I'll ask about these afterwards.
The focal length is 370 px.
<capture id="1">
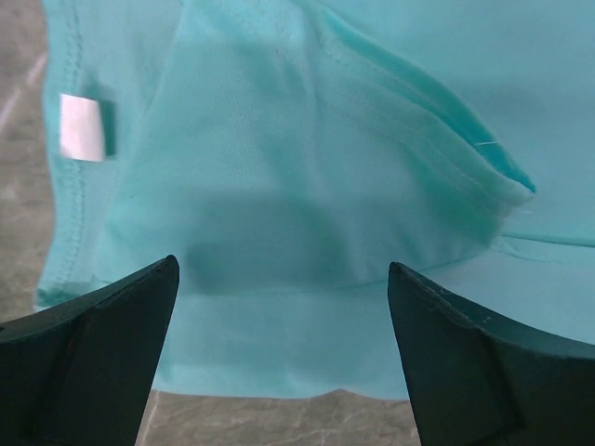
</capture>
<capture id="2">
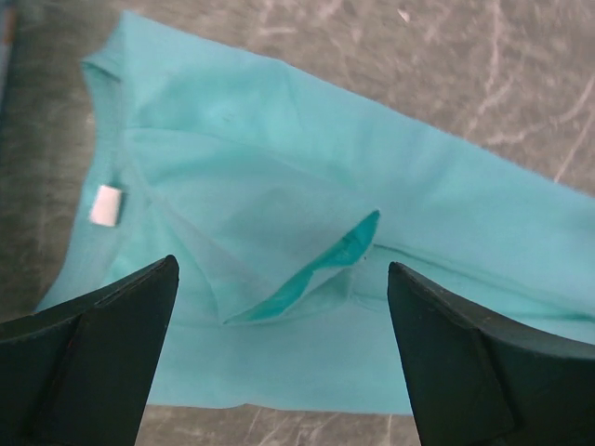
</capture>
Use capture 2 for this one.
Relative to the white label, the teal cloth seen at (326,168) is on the right in the image.
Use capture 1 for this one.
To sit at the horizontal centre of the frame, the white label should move right.
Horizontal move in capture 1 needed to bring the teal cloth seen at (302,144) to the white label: left.
